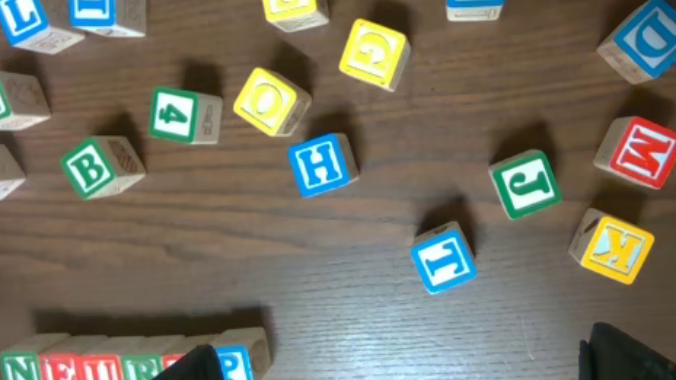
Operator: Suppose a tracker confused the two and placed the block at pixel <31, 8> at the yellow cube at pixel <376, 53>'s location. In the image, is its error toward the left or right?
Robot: right
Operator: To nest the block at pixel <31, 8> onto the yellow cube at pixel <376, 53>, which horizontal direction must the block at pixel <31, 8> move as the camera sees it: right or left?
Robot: right
